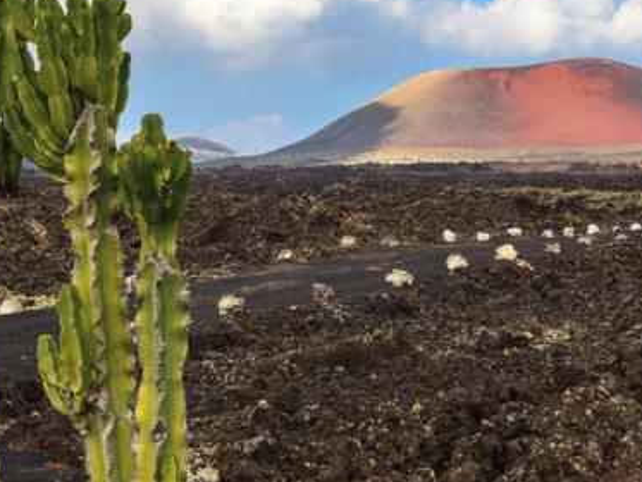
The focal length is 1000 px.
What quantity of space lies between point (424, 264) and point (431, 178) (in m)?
48.4

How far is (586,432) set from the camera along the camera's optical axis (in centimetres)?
813

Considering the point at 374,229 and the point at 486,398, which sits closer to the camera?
the point at 486,398

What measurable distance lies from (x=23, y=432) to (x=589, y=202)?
101 feet

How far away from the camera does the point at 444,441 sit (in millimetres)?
8394

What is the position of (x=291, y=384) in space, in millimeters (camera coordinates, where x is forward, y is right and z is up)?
(10762, -309, -1530)

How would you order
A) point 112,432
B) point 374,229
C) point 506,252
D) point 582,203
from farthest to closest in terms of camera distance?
point 582,203 > point 374,229 > point 506,252 > point 112,432

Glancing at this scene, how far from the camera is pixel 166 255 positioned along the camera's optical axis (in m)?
5.82

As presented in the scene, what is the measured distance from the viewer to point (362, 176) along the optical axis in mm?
71615

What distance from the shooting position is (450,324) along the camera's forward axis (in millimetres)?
13954

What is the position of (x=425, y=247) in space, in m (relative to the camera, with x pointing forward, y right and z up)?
(24.19, 2.55, -0.14)

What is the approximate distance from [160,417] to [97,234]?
115 centimetres

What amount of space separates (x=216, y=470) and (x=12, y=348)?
7588 mm

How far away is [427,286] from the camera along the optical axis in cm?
1770

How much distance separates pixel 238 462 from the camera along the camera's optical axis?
843cm

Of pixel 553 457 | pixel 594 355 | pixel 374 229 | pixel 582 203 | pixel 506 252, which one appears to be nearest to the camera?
pixel 553 457

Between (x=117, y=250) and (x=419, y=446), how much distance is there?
3426 millimetres

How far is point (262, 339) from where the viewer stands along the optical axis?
45.2 ft

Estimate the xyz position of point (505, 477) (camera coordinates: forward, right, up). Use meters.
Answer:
(7.60, 1.40, -1.79)

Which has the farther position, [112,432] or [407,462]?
[407,462]

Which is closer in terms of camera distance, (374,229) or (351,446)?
(351,446)

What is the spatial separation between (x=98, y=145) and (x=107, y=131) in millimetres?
118

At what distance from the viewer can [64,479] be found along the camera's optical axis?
28.0 ft
